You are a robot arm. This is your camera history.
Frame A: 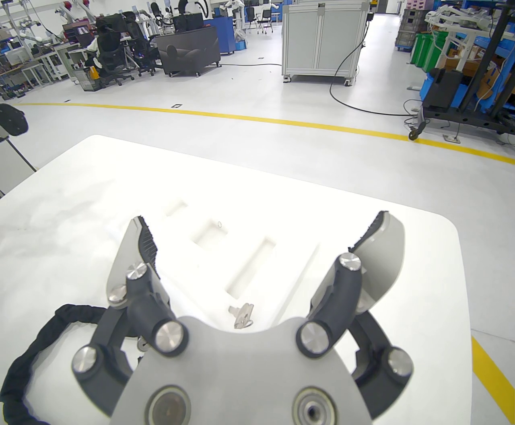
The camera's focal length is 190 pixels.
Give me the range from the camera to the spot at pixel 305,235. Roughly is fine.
Around 27 centimetres.
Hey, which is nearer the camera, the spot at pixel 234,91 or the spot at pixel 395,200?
It looks like the spot at pixel 395,200 is nearer.
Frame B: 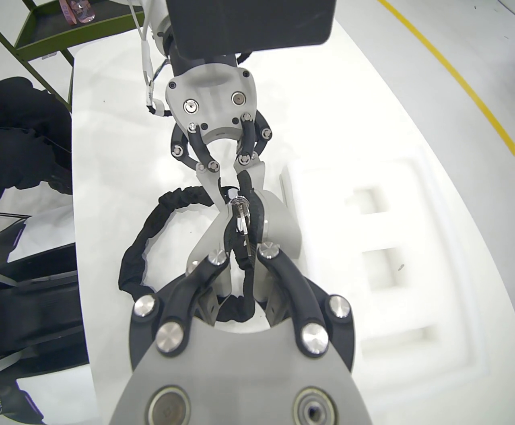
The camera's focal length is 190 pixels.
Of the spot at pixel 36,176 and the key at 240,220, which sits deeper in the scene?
The spot at pixel 36,176 is farther.
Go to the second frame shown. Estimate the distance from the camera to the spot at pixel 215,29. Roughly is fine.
That's 7 centimetres.
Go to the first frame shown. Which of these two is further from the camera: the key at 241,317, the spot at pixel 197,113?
I think the spot at pixel 197,113.
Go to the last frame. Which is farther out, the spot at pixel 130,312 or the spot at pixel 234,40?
The spot at pixel 130,312 is the farther one.
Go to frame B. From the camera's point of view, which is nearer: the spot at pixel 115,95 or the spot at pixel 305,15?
It looks like the spot at pixel 305,15 is nearer.
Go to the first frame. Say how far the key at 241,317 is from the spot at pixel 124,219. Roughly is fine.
Straight line: 27 centimetres.
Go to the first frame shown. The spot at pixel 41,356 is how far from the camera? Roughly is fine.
Roughly 24 centimetres from the viewpoint.
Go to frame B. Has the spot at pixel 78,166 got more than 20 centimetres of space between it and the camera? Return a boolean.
True
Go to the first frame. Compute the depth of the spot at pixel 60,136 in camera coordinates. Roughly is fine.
Depth: 238 centimetres.
